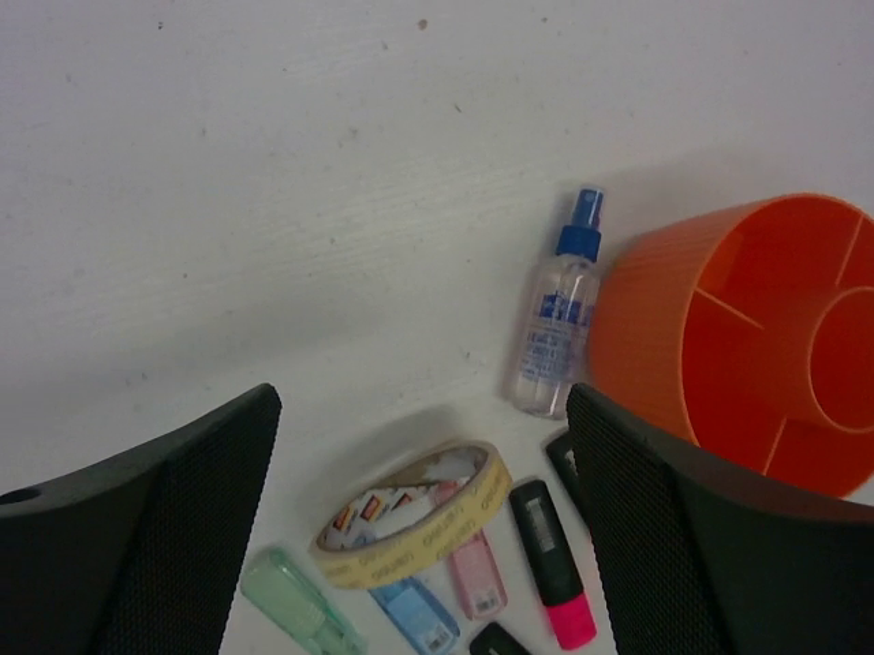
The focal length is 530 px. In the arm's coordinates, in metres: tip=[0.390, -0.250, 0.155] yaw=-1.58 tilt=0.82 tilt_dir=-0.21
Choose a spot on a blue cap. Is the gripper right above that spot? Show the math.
Blue cap: at (578, 242)
Where the gripper would land: (369, 365)
Gap right in the image: about 0.111 m
Gap up in the image: about 0.068 m
Image right, in the arm's axes = (cos(yaw), sin(yaw)) = (cos(-1.58), sin(-1.58)) = (-0.009, -1.000)
Image up, in the arm's axes = (-sin(yaw), cos(yaw)) = (1.000, -0.009)
Move = gap right * image right + gap up * image up = 0.111 * (-0.009, -1.000) + 0.068 * (1.000, -0.009) = (0.067, -0.112) m
Goal = tip + move = (0.390, -0.250) + (0.067, -0.112) = (0.457, -0.362) m
Length of the move = sqrt(0.067^2 + (-0.112)^2) = 0.131 m
Lined up (within 0.02 m)? 0.131 >= 0.02, so no
